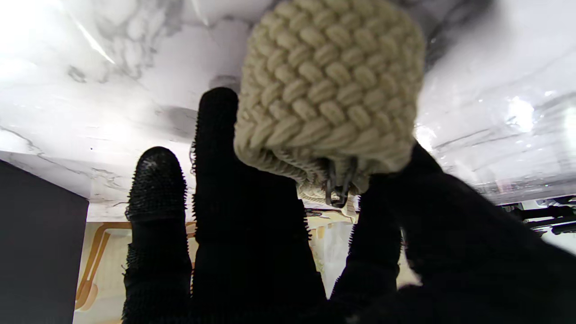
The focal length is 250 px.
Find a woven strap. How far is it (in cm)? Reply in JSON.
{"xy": [333, 72], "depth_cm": 6.1}
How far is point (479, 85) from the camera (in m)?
0.10
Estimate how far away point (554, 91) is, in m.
0.11
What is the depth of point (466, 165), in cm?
23.5
